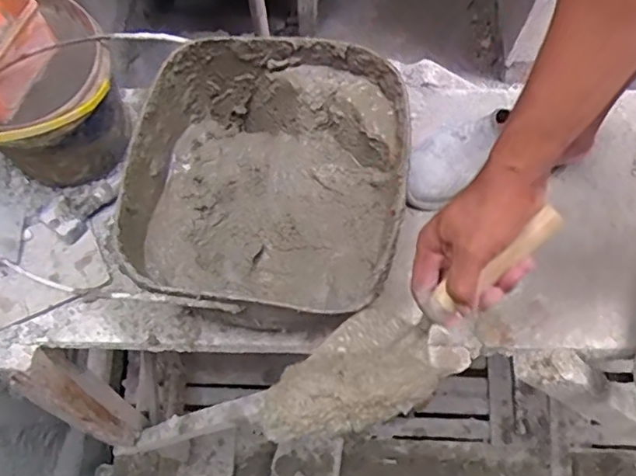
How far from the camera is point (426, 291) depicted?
1.521 feet

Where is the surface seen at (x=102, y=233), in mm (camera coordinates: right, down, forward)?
(-298, -6, 764)

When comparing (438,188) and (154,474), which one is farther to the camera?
(154,474)

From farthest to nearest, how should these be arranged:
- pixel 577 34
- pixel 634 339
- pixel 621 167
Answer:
pixel 621 167, pixel 634 339, pixel 577 34

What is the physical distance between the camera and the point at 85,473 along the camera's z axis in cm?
204.1

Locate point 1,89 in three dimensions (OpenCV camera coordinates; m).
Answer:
(-0.350, -0.164, 0.614)

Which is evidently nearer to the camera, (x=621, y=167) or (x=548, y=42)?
(x=548, y=42)

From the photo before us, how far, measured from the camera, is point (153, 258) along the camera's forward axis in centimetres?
65.7

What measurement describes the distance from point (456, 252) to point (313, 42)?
0.379 metres

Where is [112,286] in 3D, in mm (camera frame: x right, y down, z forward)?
(-272, 65, 731)

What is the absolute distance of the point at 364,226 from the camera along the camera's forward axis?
697 mm

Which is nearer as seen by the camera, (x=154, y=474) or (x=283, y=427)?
(x=283, y=427)

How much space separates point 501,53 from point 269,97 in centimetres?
210.5

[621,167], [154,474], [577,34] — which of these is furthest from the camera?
[154,474]

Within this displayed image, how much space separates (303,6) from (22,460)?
2128 millimetres

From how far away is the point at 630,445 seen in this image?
6.256 feet

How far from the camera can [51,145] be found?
669 millimetres

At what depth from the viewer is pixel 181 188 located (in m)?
0.715

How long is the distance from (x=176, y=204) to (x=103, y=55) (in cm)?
19.6

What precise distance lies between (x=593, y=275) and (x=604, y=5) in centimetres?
48.2

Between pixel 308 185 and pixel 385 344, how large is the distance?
28.6 cm

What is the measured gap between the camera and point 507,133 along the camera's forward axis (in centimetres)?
41.6

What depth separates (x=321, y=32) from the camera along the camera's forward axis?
268.7 cm
